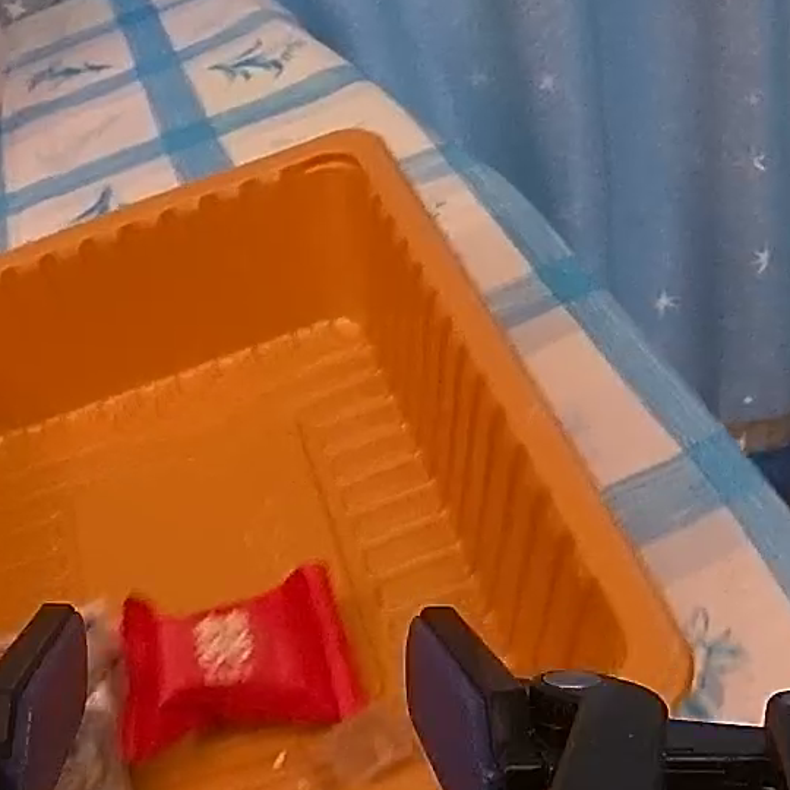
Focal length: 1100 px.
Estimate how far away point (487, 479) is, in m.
0.304
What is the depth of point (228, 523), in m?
0.375
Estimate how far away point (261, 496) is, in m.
0.380
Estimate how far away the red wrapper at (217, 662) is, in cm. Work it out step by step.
Physical span ≈ 6.4 cm
Edge pixels: (127, 680), (345, 637)
Span in the image = √((345 - 127)² + (680 - 637)²) = 222 px
Depth = focal length · physical span / span in the image = 1100 · 6.4 / 222 = 31.7 cm
